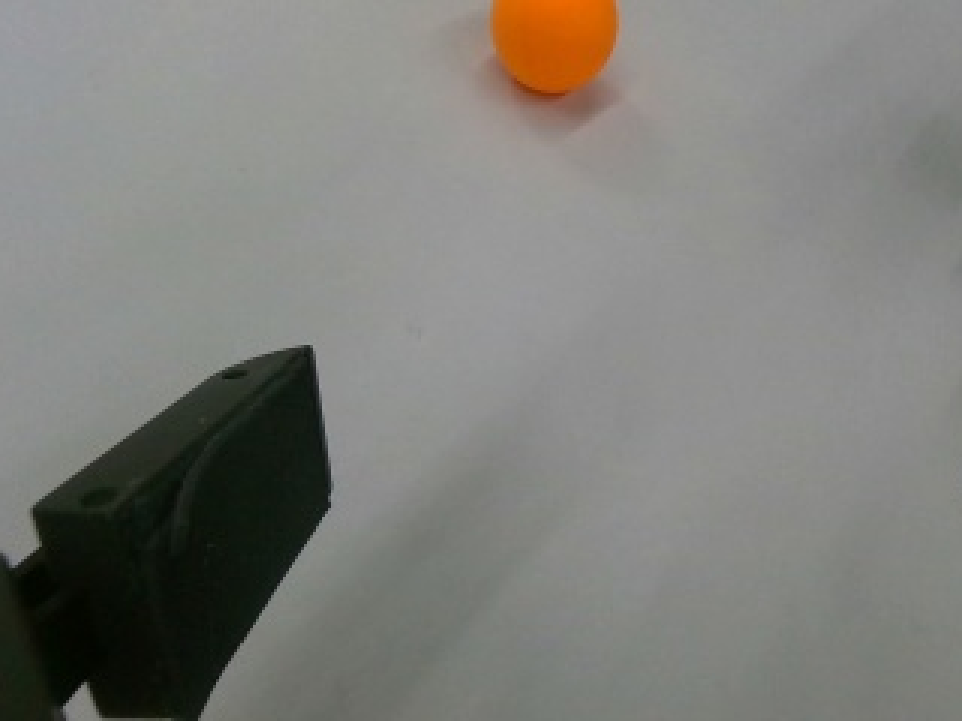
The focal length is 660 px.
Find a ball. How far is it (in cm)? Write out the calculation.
Position in the image: (554, 40)
Edges: (494, 48), (611, 48)
Span in the image = 611 - 494 = 117 px
Physical span ≈ 3.7 cm
Distance from the camera = focal length * physical span / span in the image = 660 * 3.7 / 117 = 20.9 cm
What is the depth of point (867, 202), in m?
0.23
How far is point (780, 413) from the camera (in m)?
0.18
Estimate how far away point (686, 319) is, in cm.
19.0
